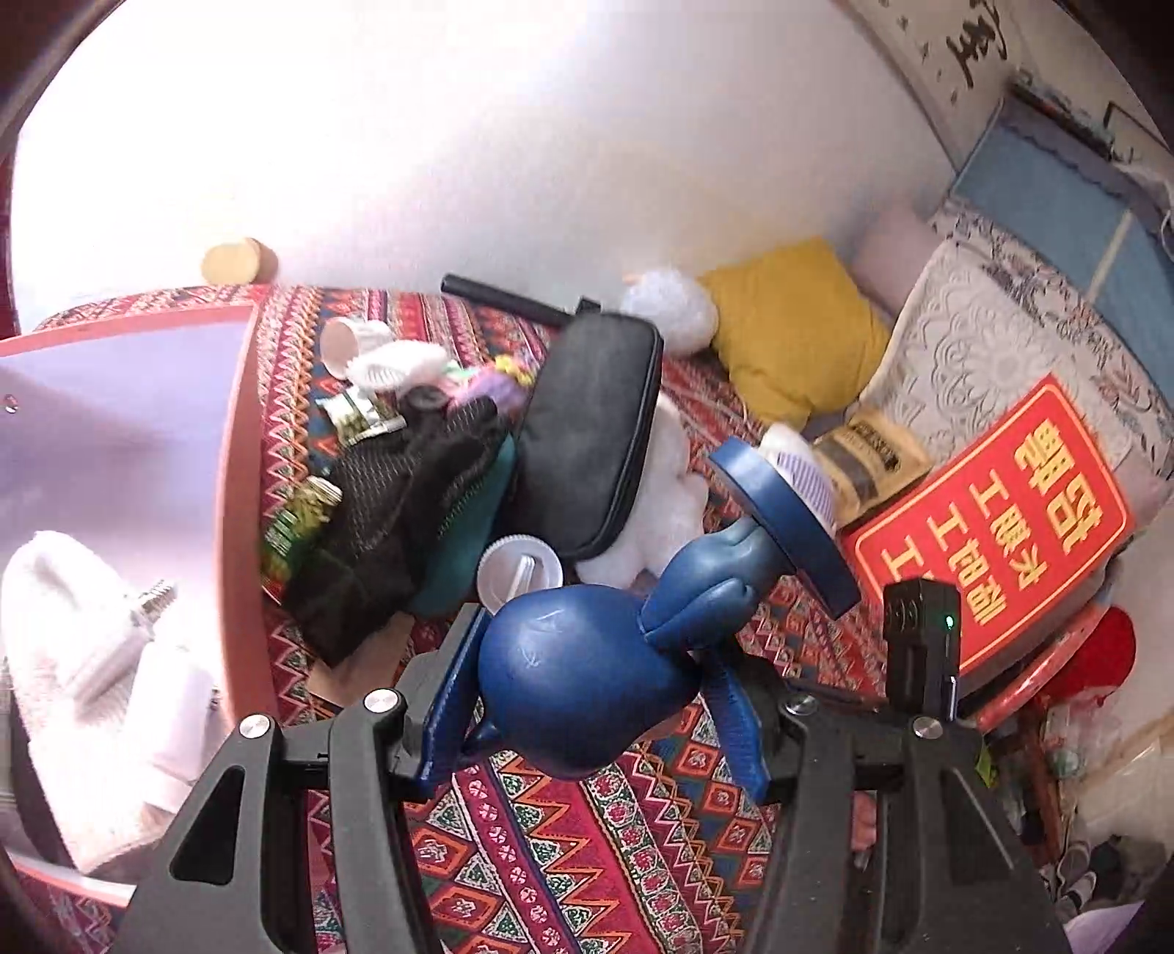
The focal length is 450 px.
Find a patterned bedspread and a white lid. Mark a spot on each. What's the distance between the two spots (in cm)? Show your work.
Patterned bedspread: at (588, 867), depth ≈ 21.2 cm
White lid: at (518, 569), depth ≈ 30.4 cm
Difference across the image ≈ 18.5 cm
Depth difference = 30.4 − 21.2 = 9.2 cm
Straight-line distance = √(difference across the image² + depth difference²) = √(18.5² + 9.2²) = 20.7 cm
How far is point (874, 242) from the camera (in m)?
0.70
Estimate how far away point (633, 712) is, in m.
0.08
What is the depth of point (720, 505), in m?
0.52
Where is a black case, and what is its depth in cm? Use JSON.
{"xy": [588, 434], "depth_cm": 34.3}
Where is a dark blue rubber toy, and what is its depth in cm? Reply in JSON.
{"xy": [588, 683], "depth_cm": 7.8}
